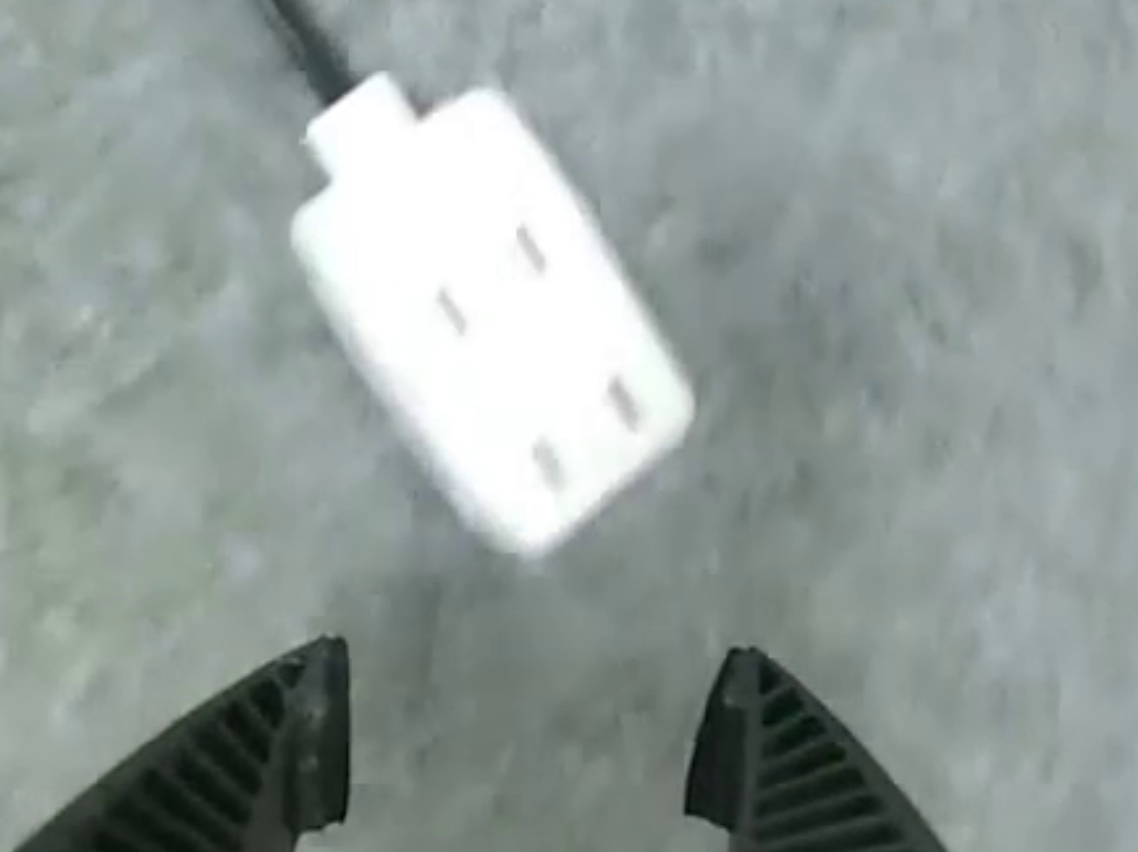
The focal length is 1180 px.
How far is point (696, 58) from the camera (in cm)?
16.9
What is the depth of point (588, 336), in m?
0.150
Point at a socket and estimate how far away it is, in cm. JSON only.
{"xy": [491, 344], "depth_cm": 14.5}
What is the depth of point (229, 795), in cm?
10.3
